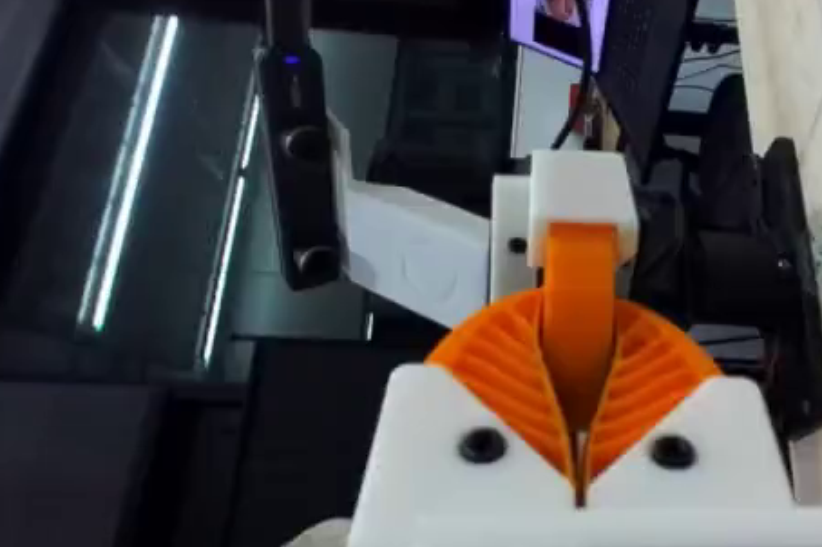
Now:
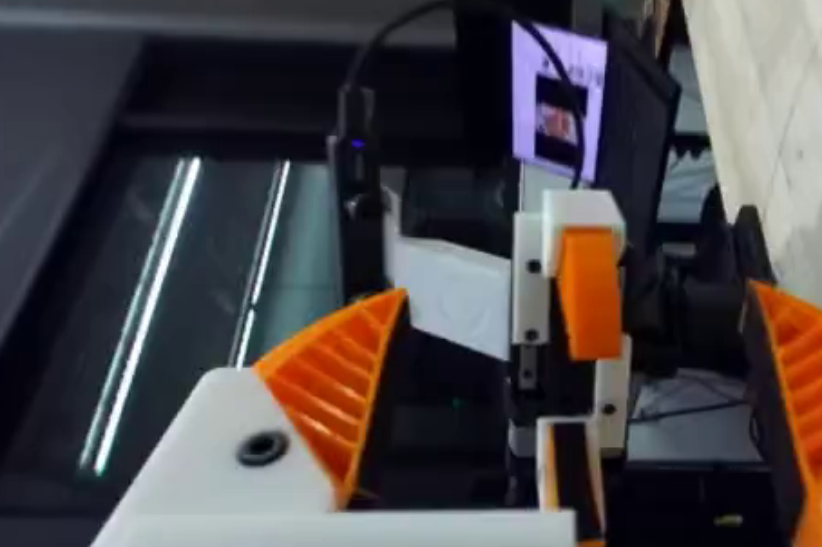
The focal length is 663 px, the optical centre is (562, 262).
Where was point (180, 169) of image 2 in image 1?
[156, 27]
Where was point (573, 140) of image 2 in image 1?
[576, 24]
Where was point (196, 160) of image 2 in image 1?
[173, 19]
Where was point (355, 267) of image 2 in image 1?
[296, 212]
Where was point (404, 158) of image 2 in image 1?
[395, 27]
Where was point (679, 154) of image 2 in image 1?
[696, 49]
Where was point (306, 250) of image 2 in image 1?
hidden
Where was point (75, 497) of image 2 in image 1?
[78, 357]
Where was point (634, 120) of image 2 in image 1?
[651, 5]
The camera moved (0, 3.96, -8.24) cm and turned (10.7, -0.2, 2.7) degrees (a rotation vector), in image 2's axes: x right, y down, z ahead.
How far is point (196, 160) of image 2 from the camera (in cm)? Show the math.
Same point in image 1: (173, 19)
Lens distortion: small
Corrected for the turn = (173, 19) rotated by (-10.7, 0.2, -2.7) degrees = (186, 169)
Parallax in x = 186 - 196 = -10 px
Pixels from centre = 186 - 562 = -376 px
Depth = (focal length * move right - pixels from centre * move ahead) / parallax = (663 * 0 - (-376) * (-8.24)) / (-10) = (0 - 3098.24) / (-10) = -3098.24 / (-10) = 309.8 cm
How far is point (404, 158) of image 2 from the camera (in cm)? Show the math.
Same point in image 1: (395, 27)
Lens distortion: small
Corrected for the turn = (395, 27) rotated by (-10.7, 0.2, -2.7) degrees = (397, 167)
Parallax in y = 167 - 158 = 9 px, too small to triangulate
Depth by eye: about 307.7 cm
